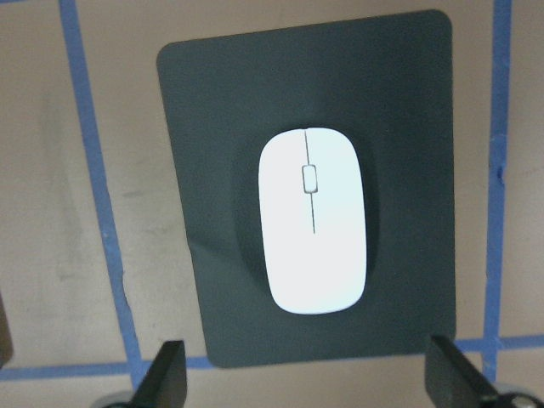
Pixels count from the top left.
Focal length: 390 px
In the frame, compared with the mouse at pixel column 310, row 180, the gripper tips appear lower.
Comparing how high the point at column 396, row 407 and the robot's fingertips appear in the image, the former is lower.
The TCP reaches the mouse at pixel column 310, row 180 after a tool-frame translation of 0.8 centimeters right, 6.6 centimeters up and 6.3 centimeters forward.
